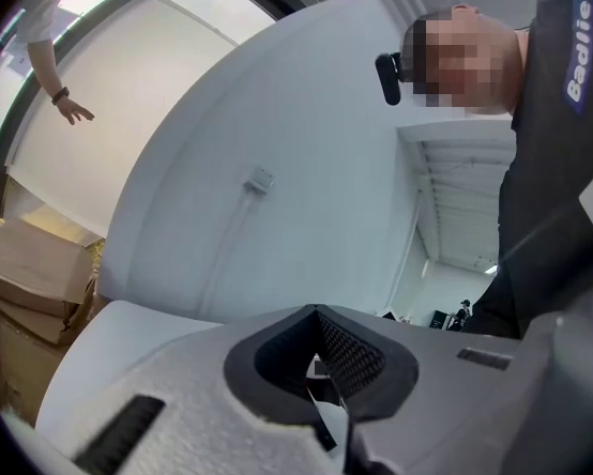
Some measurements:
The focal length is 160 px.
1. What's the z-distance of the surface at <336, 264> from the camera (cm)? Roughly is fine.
Looks like 92cm.
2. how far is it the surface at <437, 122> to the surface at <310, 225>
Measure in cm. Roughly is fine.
Estimated: 133cm.
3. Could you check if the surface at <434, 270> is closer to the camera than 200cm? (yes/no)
no
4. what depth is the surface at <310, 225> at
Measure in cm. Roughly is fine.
I'd say 74cm.
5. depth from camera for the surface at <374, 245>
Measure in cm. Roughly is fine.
That's 117cm.
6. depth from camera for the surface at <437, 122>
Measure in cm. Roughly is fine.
That's 81cm.
